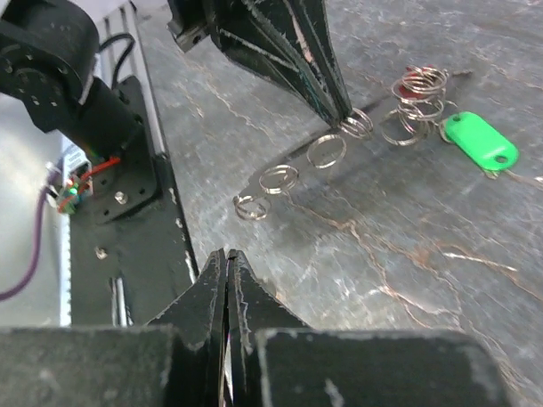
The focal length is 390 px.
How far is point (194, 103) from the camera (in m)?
0.386
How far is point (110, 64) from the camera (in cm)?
50.3
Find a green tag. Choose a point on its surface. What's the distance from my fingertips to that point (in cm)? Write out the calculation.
Where the fingertips would meet: pixel (228, 258), depth ≈ 15.0 cm
Green tag: pixel (484, 144), depth ≈ 22.4 cm
Ahead = object depth - fingertip depth = 22.4 - 15.0 = 7.4 cm
Right of the fingertips ≈ 15.0 cm
Down from the fingertips ≈ -5.8 cm
Straight-line distance = sqrt(ahead^2 + right^2 + down^2) = sqrt(7.4^2 + 15.0^2 + (-5.8)^2) = 17.7 cm
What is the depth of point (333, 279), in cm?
23.5
